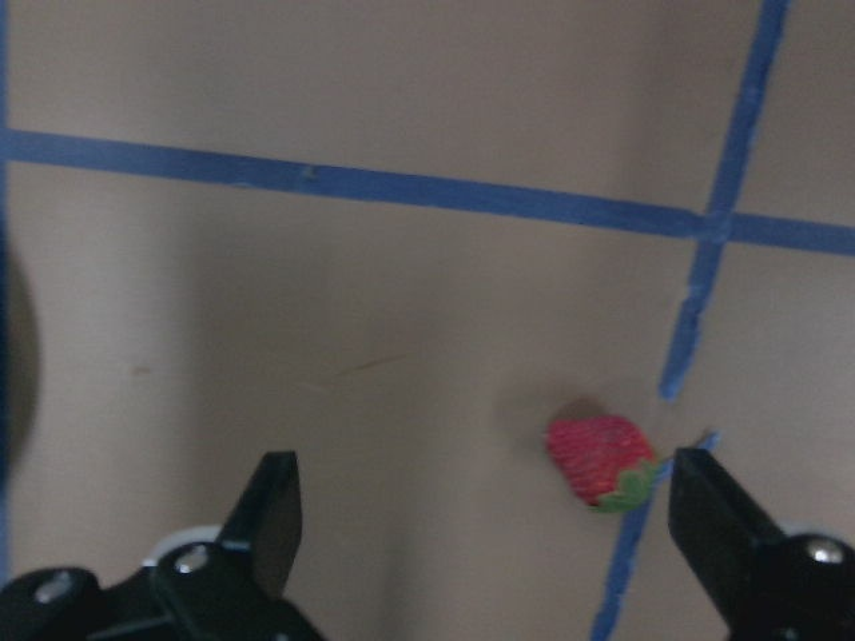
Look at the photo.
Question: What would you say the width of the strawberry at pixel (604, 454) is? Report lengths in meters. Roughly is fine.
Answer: Maybe 0.04 m.

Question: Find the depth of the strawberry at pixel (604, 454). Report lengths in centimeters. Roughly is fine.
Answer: Roughly 23 cm.

